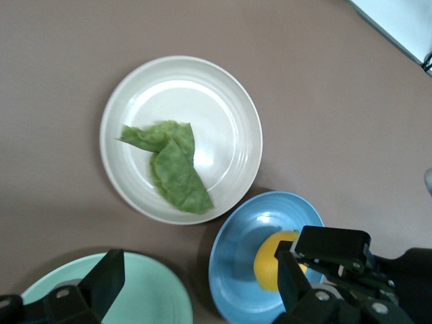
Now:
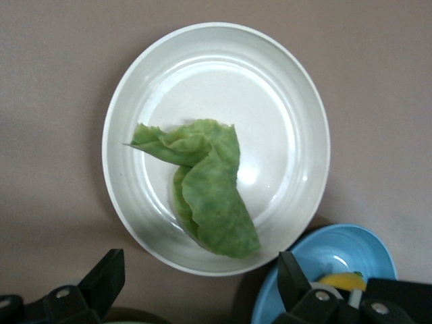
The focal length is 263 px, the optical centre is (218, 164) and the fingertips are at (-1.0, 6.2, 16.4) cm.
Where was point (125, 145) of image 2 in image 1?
[116, 139]
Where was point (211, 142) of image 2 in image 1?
[171, 135]
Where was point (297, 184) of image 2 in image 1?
[241, 163]
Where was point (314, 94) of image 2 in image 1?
[249, 99]
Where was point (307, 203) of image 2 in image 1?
[248, 176]
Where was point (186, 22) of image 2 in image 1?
[155, 55]
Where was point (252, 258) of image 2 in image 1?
[208, 214]
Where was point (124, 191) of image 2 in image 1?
[117, 169]
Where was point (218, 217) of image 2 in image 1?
[179, 184]
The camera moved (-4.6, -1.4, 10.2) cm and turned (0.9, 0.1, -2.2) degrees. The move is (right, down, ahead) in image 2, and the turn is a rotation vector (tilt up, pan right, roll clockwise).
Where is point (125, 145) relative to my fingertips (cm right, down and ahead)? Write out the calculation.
Match in image 1: (116, 139)
Lens distortion: small
Corrected for the turn = (116, 139) rotated by (-0.9, -0.1, 2.2) degrees = (117, 139)
Disparity in x = 117 - 125 = -8 px, too small to triangulate
Depth ~ 18.2 cm
Right of the camera = (x - centre x) * depth / focal length = (125 - 218) * 18.2 / 263 = -6.4 cm
Down from the camera = (y - centre y) * depth / focal length = (145 - 164) * 18.2 / 263 = -1.3 cm
From the fingertips = (right, down, depth) - fingertips = (-6.4, -1.3, 18.2) - (-1.0, 6.2, 16.4) = (-5.4, -7.5, 1.8) cm
Is that point where the fingertips would close? no
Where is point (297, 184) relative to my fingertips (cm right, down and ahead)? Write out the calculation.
Match in image 1: (241, 163)
Lens distortion: small
Corrected for the turn = (241, 163) rotated by (-0.9, -0.1, 2.2) degrees = (240, 168)
Disparity in x = 240 - 297 = -57 px
Pixels from centre = 240 - 218 = 22 px
Depth = (focal length * move right - pixels from centre * move ahead) / disparity = (263 * (-4.6) - 22 * 10.2) / (-57) = (-1209.8 - 224.4) / (-57) = -1434.2 / (-57) = 25.2 cm
Right of the camera = (x - centre x) * depth / focal length = (297 - 218) * 25.2 / 263 = 7.6 cm
Down from the camera = (y - centre y) * depth / focal length = (184 - 164) * 25.2 / 263 = 1.9 cm
From the fingertips = (right, down, depth) - fingertips = (7.6, 1.9, 25.2) - (-1.0, 6.2, 16.4) = (8.6, -4.3, 8.8) cm
Is that point where the fingertips would close? no
